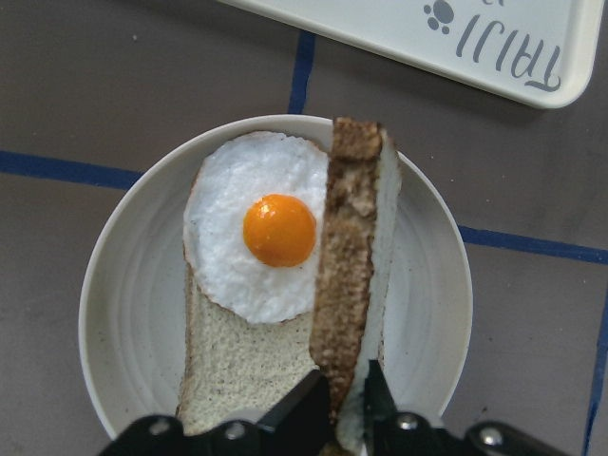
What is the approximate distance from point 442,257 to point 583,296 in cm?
13.0

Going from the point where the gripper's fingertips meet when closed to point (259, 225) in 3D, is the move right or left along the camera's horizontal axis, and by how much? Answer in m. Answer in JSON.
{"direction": "left", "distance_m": 0.033}

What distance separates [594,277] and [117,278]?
30.2cm

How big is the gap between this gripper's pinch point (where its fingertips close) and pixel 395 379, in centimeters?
10.4

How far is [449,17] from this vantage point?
10.35 inches

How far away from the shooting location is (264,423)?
0.11 metres

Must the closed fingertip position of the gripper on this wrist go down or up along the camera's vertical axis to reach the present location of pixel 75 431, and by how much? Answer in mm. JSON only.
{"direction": "down", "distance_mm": 42}

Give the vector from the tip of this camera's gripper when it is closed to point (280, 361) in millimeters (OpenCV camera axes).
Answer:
(-24, 9, 62)

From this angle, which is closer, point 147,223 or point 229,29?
point 147,223

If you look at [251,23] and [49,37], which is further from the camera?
[251,23]

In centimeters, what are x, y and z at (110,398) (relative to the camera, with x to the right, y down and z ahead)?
(-8.7, 7.6, 19.5)

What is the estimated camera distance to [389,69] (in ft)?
0.84

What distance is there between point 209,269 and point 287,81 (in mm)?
110

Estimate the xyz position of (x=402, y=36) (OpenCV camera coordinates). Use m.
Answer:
(0.055, -0.110, 0.254)

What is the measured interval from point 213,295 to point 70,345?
7.6 cm

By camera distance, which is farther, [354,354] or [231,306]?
[231,306]

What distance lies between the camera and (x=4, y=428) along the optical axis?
0.676 feet

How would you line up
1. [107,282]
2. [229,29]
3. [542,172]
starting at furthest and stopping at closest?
[542,172] > [229,29] > [107,282]

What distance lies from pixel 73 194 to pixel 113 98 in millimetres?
50

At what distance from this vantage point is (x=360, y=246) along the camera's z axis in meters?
0.13

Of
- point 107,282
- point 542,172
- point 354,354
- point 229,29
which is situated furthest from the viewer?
point 542,172

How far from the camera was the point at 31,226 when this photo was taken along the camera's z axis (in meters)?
0.21

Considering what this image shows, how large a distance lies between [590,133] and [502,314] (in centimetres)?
13.8

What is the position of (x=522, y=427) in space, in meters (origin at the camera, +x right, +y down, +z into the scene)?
(0.142, 0.132, 0.290)

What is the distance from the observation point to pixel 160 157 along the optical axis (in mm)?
222

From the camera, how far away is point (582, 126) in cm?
29.6

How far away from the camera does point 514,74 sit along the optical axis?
0.28 meters
